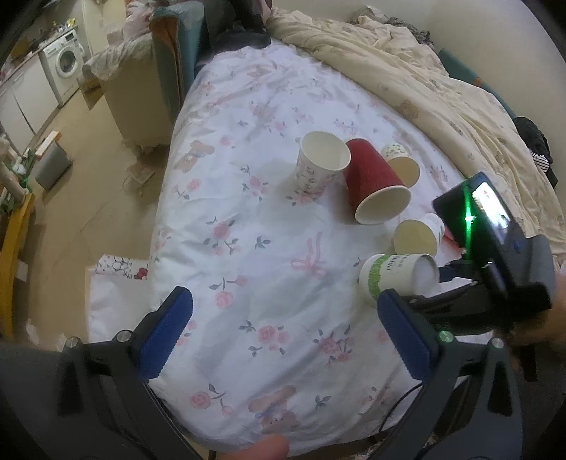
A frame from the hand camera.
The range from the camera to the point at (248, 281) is 237 millimetres.
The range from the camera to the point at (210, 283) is 222 millimetres.
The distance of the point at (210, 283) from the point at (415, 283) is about 215 millimetres.
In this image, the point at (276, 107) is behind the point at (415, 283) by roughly 207 millimetres.
